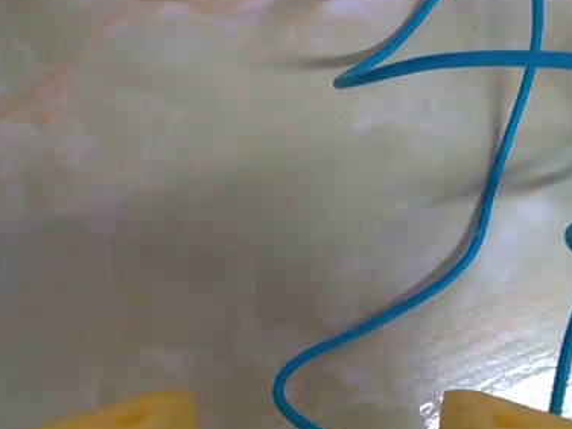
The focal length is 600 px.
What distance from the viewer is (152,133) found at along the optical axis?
0.348ft

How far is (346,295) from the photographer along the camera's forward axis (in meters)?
0.111

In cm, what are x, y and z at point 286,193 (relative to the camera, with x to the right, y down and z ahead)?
(0.0, -0.4, 11.0)

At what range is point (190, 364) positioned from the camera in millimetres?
107

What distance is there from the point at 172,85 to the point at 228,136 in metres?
0.013

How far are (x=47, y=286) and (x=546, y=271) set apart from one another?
3.68 inches

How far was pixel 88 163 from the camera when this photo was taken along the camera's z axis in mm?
104

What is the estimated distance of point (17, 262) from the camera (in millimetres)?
103

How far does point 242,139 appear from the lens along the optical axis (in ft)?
0.356

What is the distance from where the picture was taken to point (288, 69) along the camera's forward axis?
0.110 m

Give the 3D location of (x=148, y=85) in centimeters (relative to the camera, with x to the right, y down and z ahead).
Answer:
(-2.4, -2.3, 10.6)

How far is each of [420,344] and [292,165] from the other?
0.042 meters

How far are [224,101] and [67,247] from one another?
3.7 centimetres

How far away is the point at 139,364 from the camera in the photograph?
105 mm
